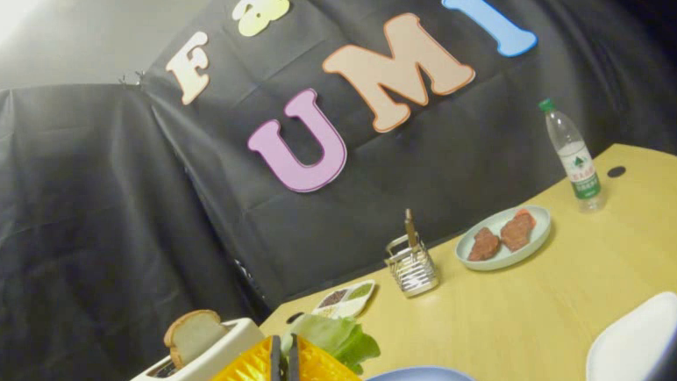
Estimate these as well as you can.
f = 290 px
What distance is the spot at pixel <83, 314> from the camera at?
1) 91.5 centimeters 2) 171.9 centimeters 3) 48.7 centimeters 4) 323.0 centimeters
3)
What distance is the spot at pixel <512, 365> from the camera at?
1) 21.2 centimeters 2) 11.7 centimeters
1)
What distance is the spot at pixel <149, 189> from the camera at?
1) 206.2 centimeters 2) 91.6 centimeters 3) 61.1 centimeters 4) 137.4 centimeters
2)
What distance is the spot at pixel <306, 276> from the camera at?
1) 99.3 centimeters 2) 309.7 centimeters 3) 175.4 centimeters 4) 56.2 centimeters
1)
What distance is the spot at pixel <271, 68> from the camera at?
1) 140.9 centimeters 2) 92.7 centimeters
2)
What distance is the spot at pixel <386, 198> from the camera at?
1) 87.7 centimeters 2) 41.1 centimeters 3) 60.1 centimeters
1)
